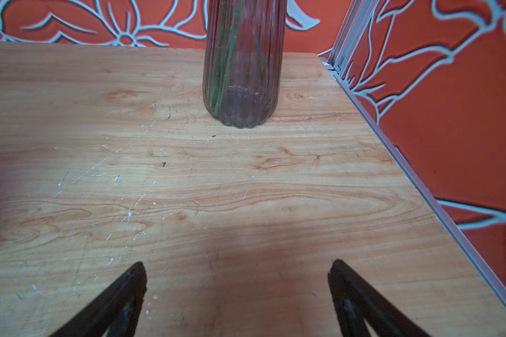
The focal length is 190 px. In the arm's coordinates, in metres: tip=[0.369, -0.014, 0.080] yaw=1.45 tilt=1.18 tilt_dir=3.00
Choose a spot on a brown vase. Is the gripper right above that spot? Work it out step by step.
Brown vase: at (246, 24)
Going straight down, the gripper lands at: (231, 293)
Gap right in the picture ≈ 0.008 m
Gap up in the picture ≈ 0.186 m
Picture right, in the arm's axes = (cos(yaw), sin(yaw)) = (cos(1.45), sin(1.45)) = (0.121, 0.993)
Picture up, in the arm's axes = (-sin(yaw), cos(yaw)) = (-0.993, 0.121)
Move = gap right * picture right + gap up * picture up = 0.008 * (0.121, 0.993) + 0.186 * (-0.993, 0.121) = (-0.184, 0.030) m
Target = tip + move = (0.369, -0.014) + (-0.184, 0.030) = (0.185, 0.016) m
Length of the move = sqrt((-0.184)^2 + 0.030^2) = 0.186 m
Lined up (within 0.02 m)? 0.186 >= 0.02, so no
